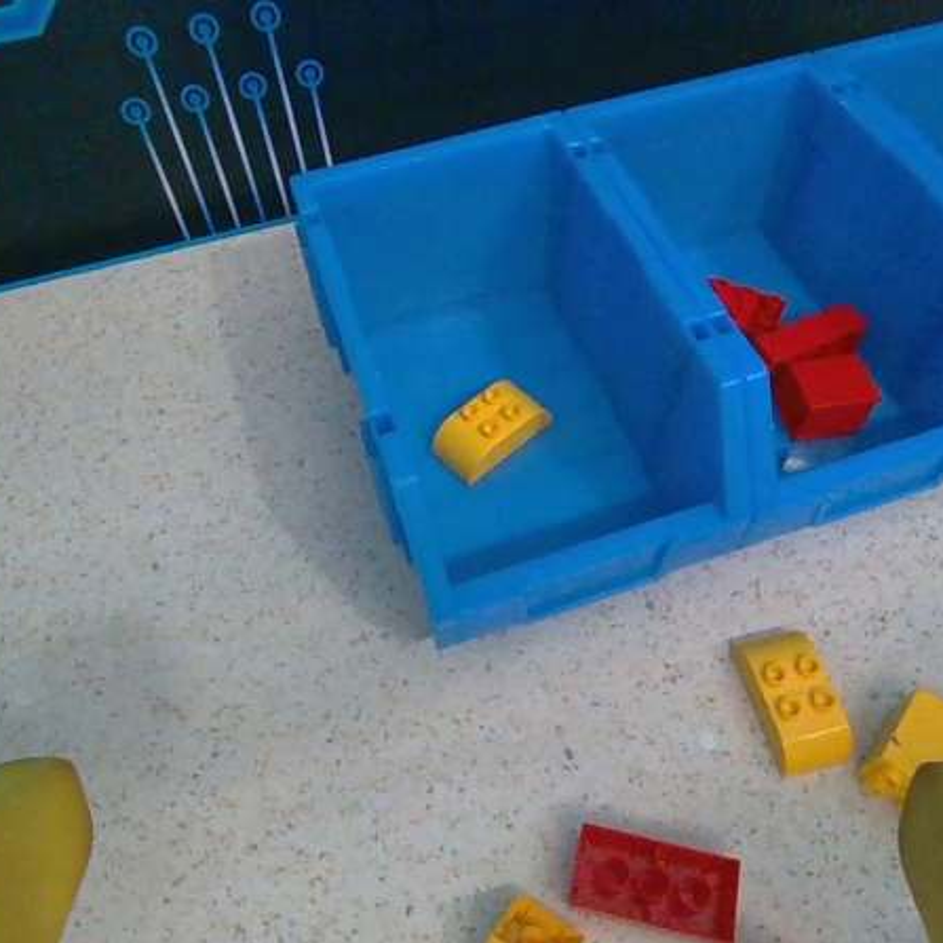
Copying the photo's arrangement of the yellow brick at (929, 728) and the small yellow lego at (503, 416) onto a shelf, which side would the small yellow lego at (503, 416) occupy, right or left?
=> Left
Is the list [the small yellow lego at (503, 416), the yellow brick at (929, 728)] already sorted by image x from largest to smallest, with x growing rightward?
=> No
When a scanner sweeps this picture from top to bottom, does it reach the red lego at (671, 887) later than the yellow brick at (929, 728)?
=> Yes
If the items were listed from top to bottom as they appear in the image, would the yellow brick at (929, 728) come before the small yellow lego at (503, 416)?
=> No
